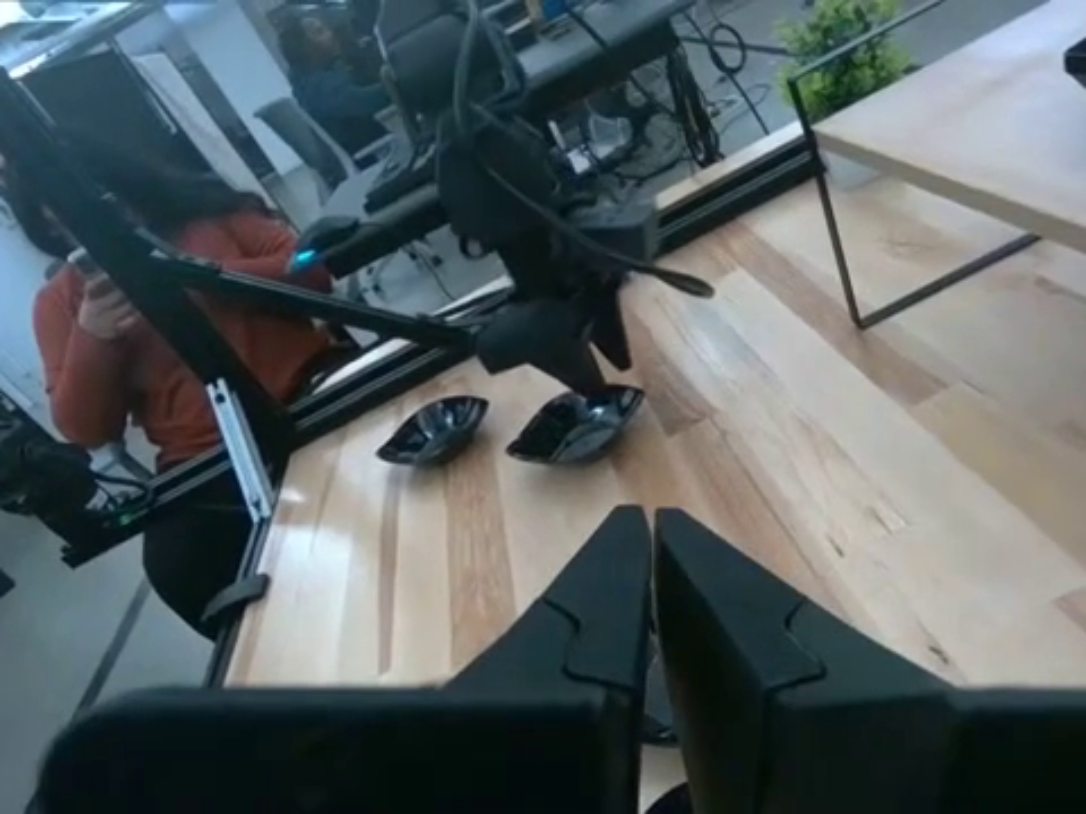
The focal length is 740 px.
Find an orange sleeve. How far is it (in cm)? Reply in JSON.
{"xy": [84, 360], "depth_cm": 103.3}
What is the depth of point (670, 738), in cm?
32.0
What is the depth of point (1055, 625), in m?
0.301
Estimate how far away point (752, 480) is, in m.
0.447
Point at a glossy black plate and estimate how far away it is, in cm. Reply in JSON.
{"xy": [435, 430], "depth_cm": 63.6}
